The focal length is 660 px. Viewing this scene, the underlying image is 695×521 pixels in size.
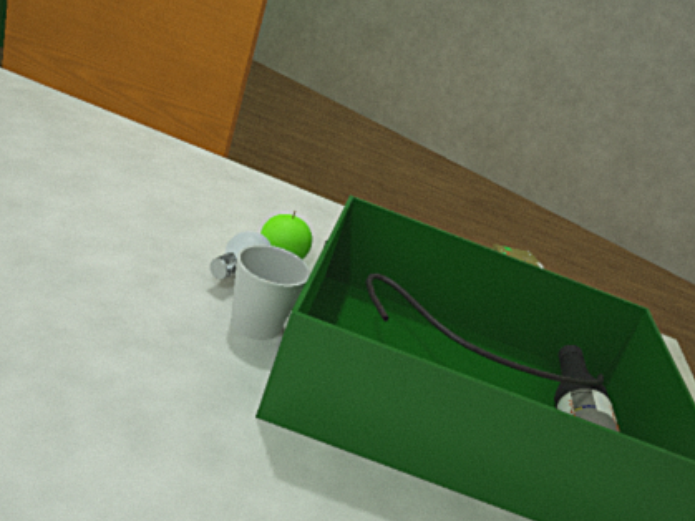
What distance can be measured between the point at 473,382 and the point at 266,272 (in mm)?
284

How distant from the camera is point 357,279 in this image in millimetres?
864

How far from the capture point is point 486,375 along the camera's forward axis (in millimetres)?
786

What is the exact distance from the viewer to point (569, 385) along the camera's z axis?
733mm

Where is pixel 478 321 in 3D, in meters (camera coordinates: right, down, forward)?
(0.172, 0.080, 0.860)

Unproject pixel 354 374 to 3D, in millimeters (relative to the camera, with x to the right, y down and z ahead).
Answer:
(6, 98, 569)

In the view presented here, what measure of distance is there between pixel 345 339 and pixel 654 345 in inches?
16.21

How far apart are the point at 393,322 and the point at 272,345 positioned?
0.589 ft

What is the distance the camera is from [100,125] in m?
1.064

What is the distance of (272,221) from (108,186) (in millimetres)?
238

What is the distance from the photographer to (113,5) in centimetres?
174.1

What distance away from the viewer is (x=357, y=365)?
56.5 centimetres

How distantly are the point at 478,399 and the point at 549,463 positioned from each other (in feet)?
0.300

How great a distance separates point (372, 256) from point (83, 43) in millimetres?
1335

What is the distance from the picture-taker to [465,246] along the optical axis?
819 mm

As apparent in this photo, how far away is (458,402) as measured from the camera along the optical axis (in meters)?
0.564

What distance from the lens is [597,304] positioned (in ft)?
2.695

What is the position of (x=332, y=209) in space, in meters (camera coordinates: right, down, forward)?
(-0.023, -0.081, 1.071)
